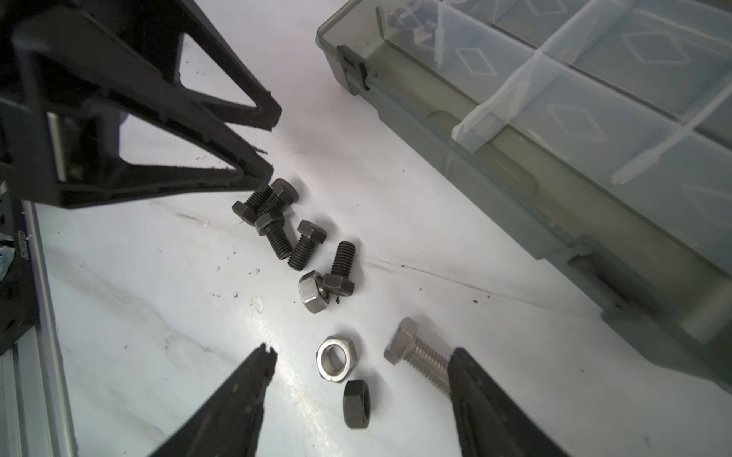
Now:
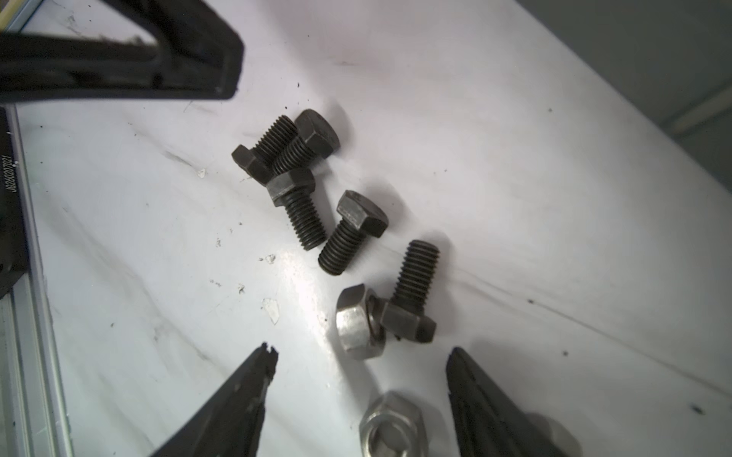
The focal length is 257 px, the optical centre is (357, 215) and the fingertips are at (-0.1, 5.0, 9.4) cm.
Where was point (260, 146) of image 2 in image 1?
[249, 200]
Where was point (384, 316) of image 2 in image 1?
[324, 279]
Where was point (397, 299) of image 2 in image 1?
[332, 272]
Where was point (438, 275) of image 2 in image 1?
[355, 260]
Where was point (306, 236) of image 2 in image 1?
[279, 249]
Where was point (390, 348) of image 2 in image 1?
[333, 307]
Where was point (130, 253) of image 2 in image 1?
[143, 288]
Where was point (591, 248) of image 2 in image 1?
[427, 234]
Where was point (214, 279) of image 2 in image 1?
[215, 293]
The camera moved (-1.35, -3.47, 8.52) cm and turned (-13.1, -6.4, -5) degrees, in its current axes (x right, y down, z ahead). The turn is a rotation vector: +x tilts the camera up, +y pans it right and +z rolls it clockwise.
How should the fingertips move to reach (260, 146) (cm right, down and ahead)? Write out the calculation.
In image 1: (249, 200)
Lens distortion: small
With the camera's turn undone = (249, 200) rotated by (13.1, 6.4, 5) degrees = (282, 133)
Shift in x = 282 - 260 = 22 px
Pixels from centre = 282 - 357 = -75 px
Depth = (focal length × move right - pixels from centre × move ahead) / shift = (257 × (-1.35) - (-75) × 8.52) / 22 = (-346.95 - (-639)) / 22 = 292.05 / 22 = 13.3 cm
Right of the camera ≈ -5.0 cm
Down from the camera ≈ -3.4 cm
From the fingertips = (right, down, depth) - fingertips = (-5.0, -3.4, 13.3) - (-0.1, 5.0, 9.4) = (-4.9, -8.4, 3.9) cm
Between the fingers? no
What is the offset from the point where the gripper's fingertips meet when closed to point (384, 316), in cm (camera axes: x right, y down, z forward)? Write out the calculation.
In image 1: (324, 279)
Lens distortion: small
With the camera's turn undone = (324, 279) rotated by (13.1, 6.4, 5) degrees = (351, 217)
Shift in y = 217 - 316 = -99 px
Pixels from centre = 217 - 215 = 2 px
Depth = (focal length × move down - pixels from centre × move ahead) / shift = (257 × (-3.47) - 2 × 8.52) / (-99) = (-891.79 - 17.04) / (-99) = -908.83 / (-99) = 9.2 cm
Right of the camera ≈ 1.0 cm
Down from the camera ≈ 3.4 cm
From the fingertips = (right, down, depth) - fingertips = (1.0, 3.4, 9.2) - (-0.1, 5.0, 9.4) = (1.1, -1.6, -0.2) cm
Between the fingers? maybe
